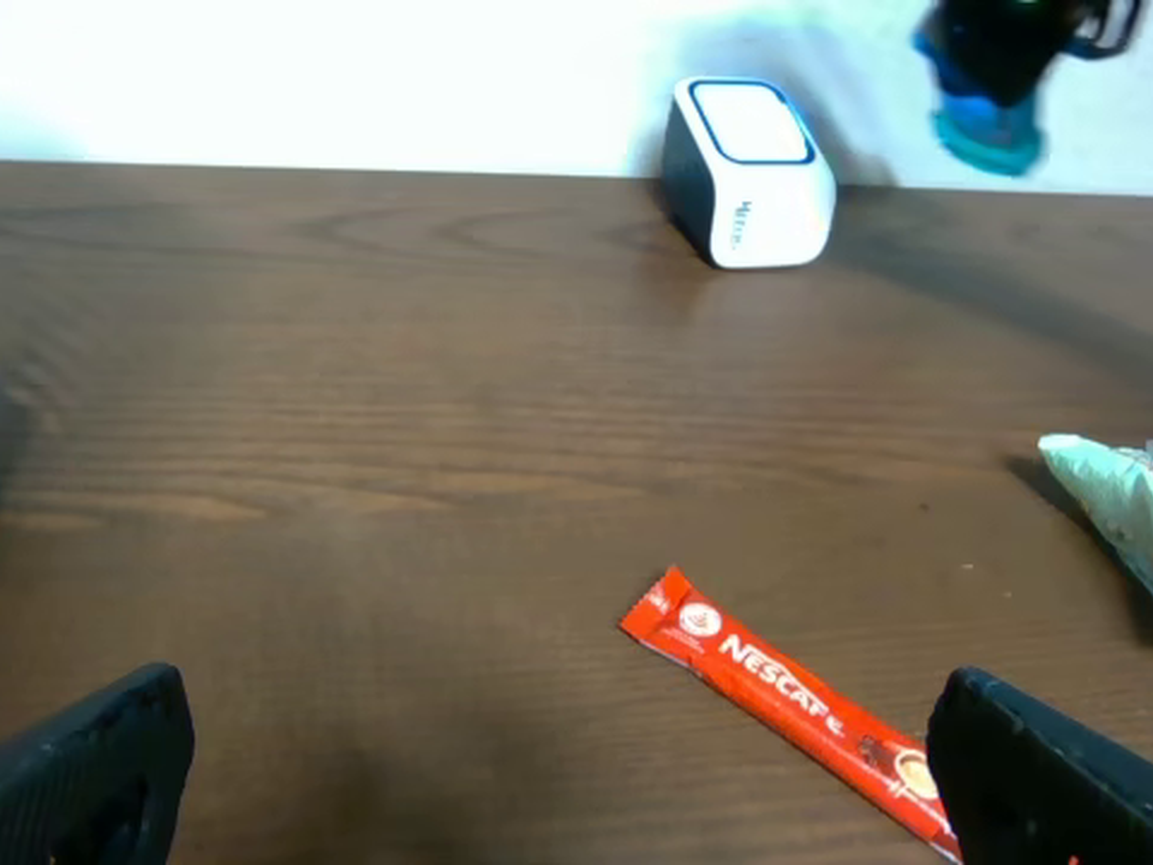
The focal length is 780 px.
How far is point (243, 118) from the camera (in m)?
0.543
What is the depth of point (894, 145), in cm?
64.8
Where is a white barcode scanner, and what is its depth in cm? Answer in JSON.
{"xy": [750, 188], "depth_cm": 48.5}
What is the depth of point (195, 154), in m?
0.553
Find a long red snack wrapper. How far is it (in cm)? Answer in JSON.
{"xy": [680, 625], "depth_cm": 28.0}
